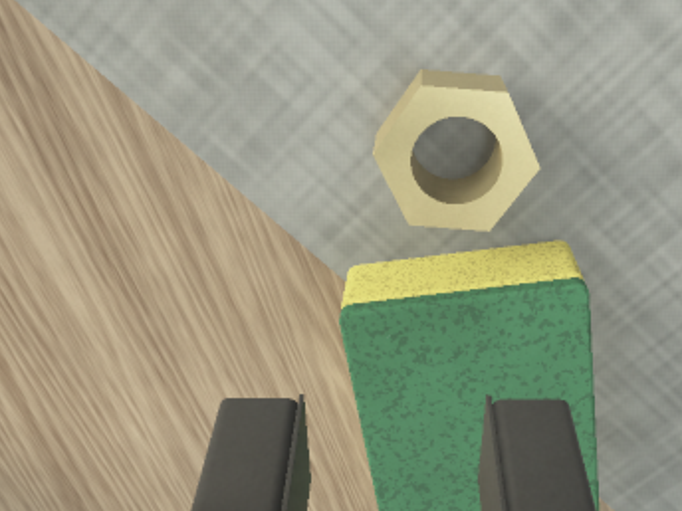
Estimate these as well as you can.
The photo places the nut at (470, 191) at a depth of twenty-one centimetres.
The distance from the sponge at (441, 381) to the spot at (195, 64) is eleven centimetres.
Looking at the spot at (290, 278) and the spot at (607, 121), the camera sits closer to the spot at (607, 121).
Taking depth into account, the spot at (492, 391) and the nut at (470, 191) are six centimetres apart.
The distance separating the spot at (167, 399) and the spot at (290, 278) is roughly seven centimetres.
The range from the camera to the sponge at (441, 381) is twenty-one centimetres.
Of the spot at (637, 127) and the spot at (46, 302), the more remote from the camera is the spot at (46, 302).
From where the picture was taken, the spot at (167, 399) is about twenty-seven centimetres away.
